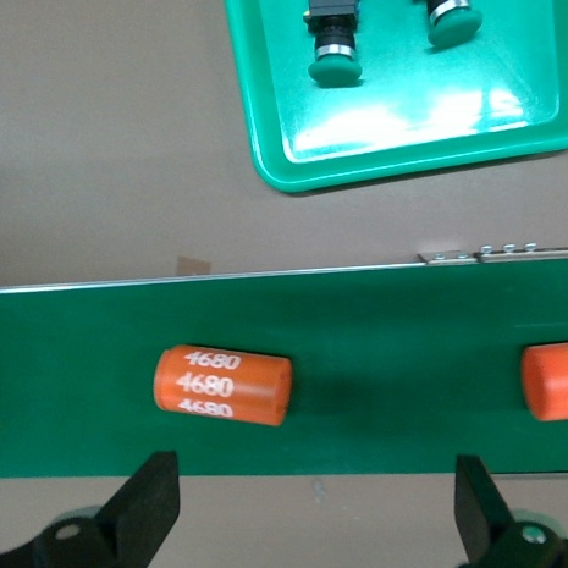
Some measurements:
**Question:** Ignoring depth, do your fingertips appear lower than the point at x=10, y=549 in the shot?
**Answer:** no

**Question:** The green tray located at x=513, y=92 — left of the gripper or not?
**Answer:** no

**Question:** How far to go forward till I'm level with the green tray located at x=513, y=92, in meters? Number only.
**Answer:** 0.208

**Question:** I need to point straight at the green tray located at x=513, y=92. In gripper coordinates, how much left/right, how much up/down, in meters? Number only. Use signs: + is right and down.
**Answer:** (0.133, -0.188)

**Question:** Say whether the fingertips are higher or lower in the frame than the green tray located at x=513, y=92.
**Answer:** lower

